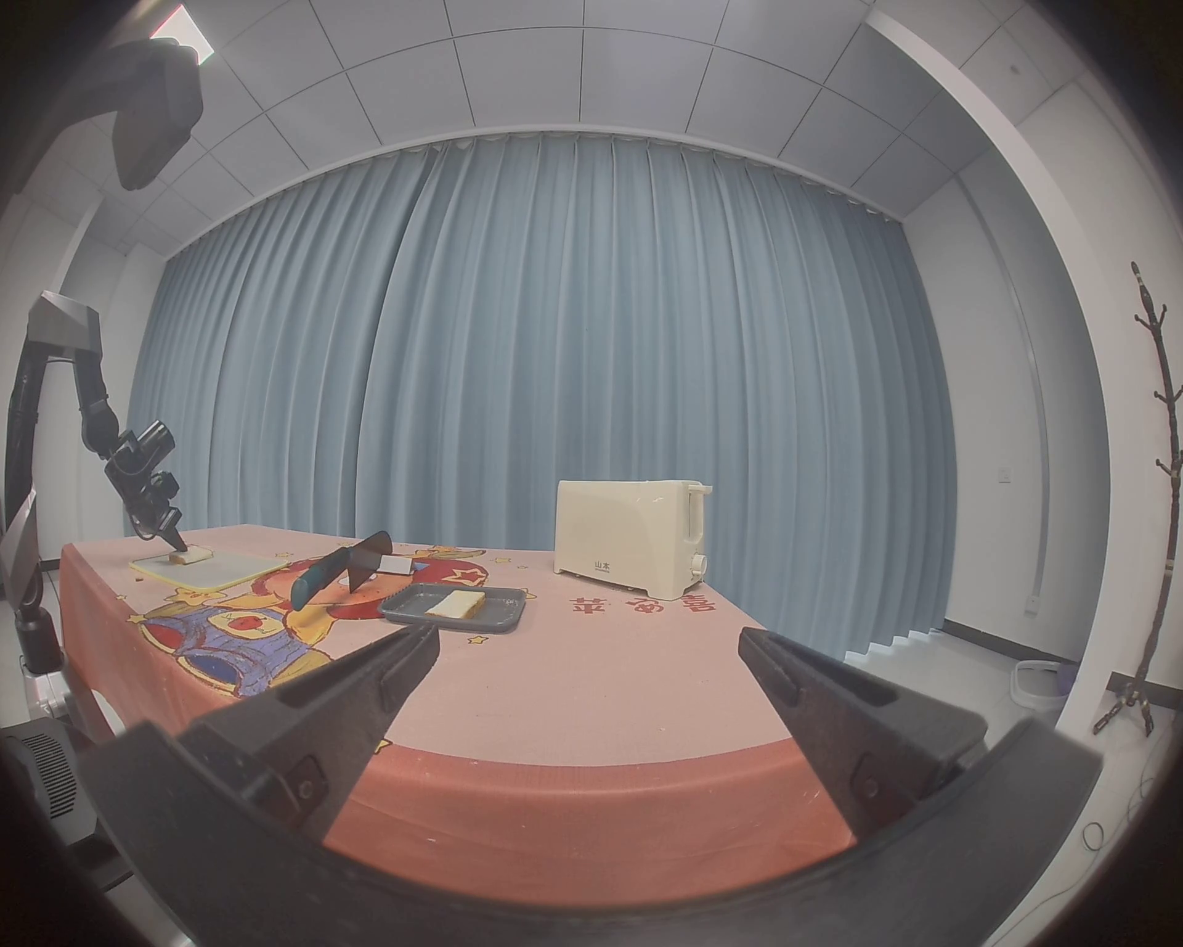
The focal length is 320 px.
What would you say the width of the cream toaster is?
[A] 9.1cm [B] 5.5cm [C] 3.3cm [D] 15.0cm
D

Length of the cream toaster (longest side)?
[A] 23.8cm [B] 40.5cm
A

